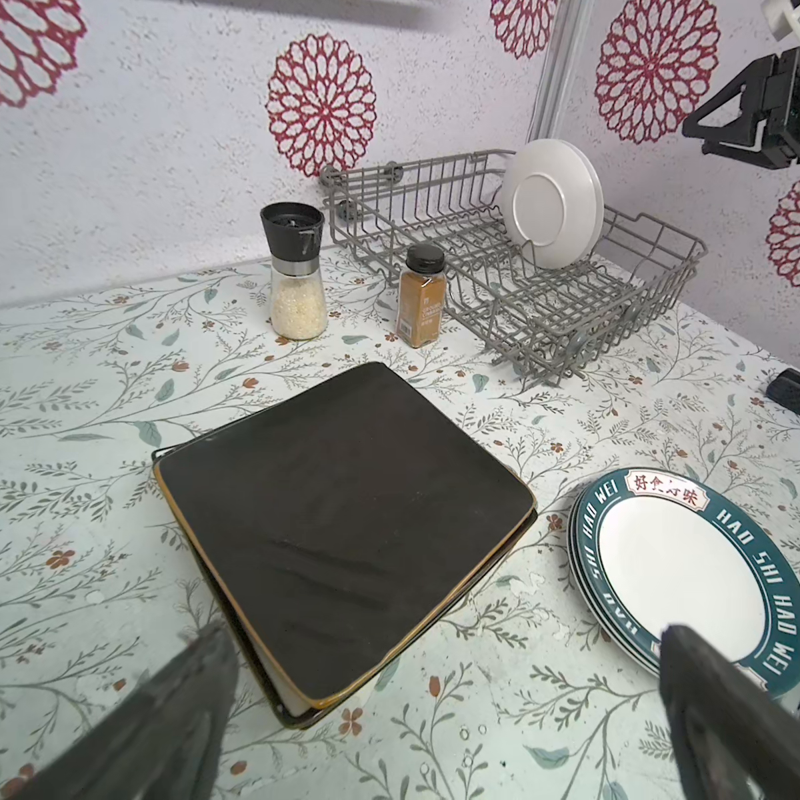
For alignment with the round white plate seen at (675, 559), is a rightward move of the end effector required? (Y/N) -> Y.
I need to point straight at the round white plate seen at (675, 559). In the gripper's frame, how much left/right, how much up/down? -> 0.191 m right, then 0.198 m down.
